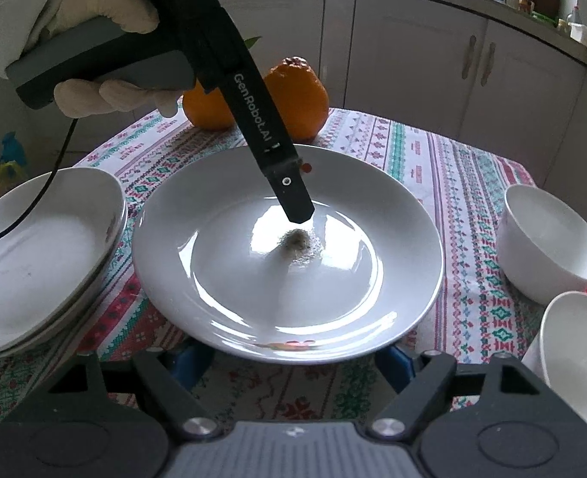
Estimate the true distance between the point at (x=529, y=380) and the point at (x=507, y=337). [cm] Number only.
13.5
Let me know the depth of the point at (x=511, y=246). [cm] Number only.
18.9
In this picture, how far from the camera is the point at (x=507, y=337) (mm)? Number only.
171
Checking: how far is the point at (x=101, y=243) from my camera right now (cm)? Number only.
20.9
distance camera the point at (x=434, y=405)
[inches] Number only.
2.5
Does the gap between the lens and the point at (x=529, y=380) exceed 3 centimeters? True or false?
True
